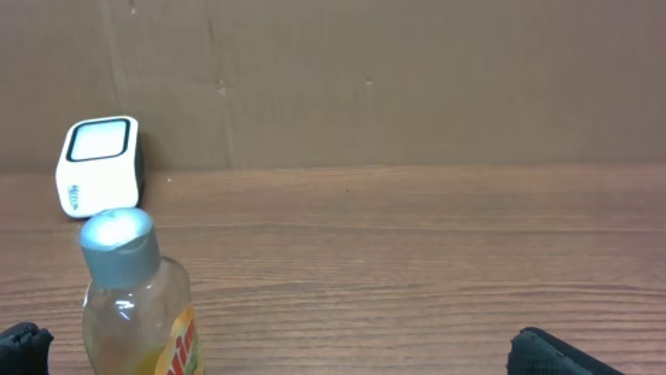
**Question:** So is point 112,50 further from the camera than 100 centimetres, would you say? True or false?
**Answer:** False

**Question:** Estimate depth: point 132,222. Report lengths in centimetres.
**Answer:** Approx. 19.2 centimetres

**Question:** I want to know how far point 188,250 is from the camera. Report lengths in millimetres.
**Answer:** Approx. 462 millimetres

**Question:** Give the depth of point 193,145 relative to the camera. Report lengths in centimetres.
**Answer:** Approx. 64.0 centimetres

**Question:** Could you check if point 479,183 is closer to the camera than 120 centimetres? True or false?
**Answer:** True

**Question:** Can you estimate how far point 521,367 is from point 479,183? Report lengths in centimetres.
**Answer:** Approx. 50.8 centimetres

